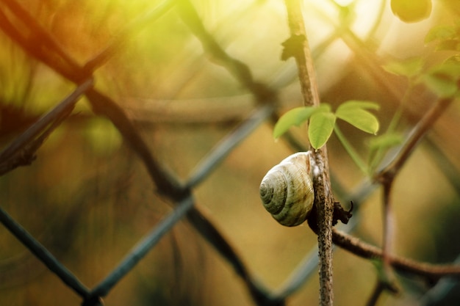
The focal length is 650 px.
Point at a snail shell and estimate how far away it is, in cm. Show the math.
Location: (289, 190)
Endpoints: (283, 224), (295, 153)
Apparent span = sqrt((295 - 283)**2 + (224 - 153)**2) = 72 px
Actual span ~ 1.9 cm
Distance = focal length * actual span / apparent span = 650 * 1.9 / 72 = 17.2 cm
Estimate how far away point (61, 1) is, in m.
0.261
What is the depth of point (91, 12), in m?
0.268
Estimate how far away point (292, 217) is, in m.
0.171
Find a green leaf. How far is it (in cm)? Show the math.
Location: (296, 118)
Endpoints: (273, 130), (326, 103)
Apparent span = sqrt((326 - 273)**2 + (130 - 103)**2) = 59 px
Actual span ~ 1.7 cm
Distance = focal length * actual span / apparent span = 650 * 1.7 / 59 = 18.7 cm
